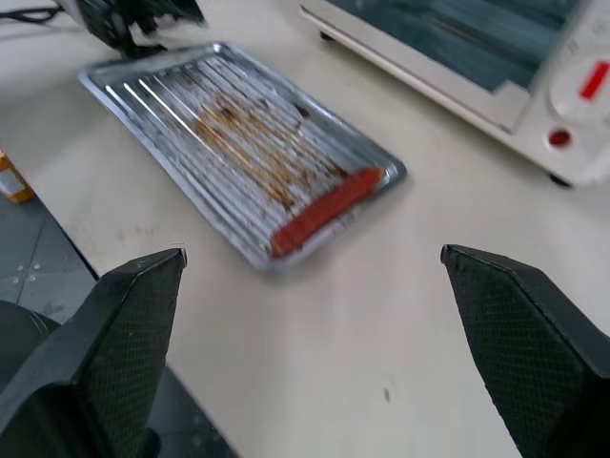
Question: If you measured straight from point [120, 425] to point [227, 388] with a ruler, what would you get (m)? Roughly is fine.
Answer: Roughly 0.13 m in a straight line.

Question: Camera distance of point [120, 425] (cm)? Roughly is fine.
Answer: Depth: 6 cm.

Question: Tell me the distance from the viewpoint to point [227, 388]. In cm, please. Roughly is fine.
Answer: Depth: 18 cm.

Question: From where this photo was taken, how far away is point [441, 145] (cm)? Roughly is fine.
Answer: It's about 31 cm away.

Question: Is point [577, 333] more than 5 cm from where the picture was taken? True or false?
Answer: true

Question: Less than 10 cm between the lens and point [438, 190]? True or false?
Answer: false

